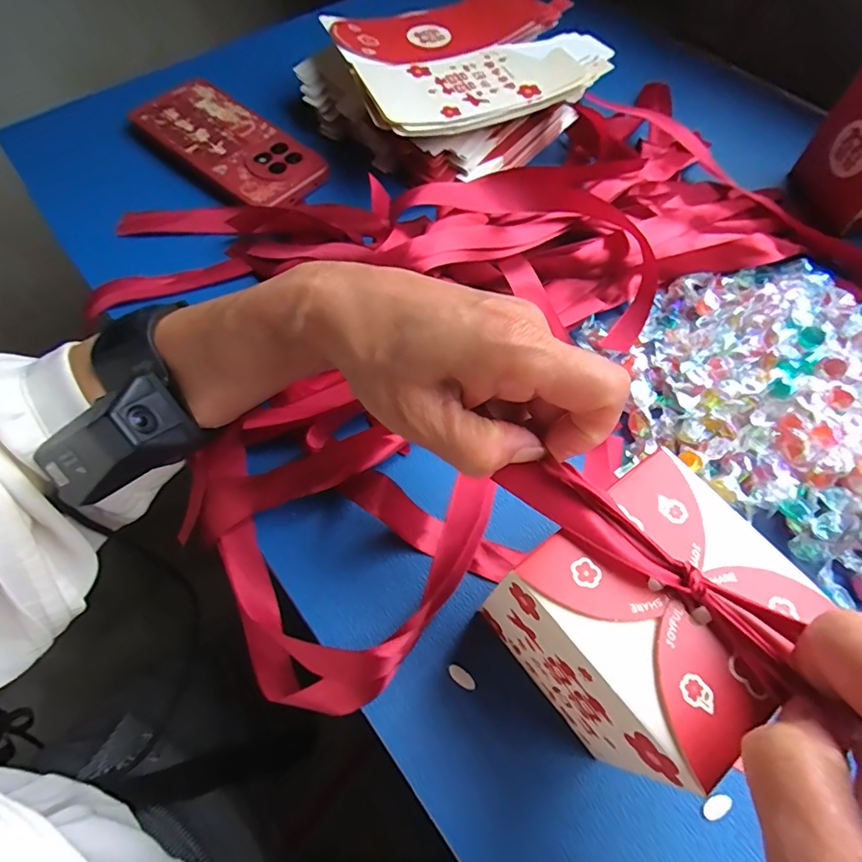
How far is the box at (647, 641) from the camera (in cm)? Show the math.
Edges: (533, 550), (738, 758)
True size across the view ≈ 11.4 cm
Size in pixels = √((738 - 533)² + (758 - 550)²) = 292 px
Focal length ≈ 480 px
Distance from the camera = focal length × true size / size in pixels = 480 × 11.4 / 292 = 18.7 cm
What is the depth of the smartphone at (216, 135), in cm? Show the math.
Edges: (155, 98), (305, 195)
True size across the view ≈ 14.0 cm
Size in pixels = √((305 - 155)² + (195 - 98)²) = 179 px
Distance from the camera = focal length × true size / size in pixels = 480 × 14.0 / 179 = 37.5 cm
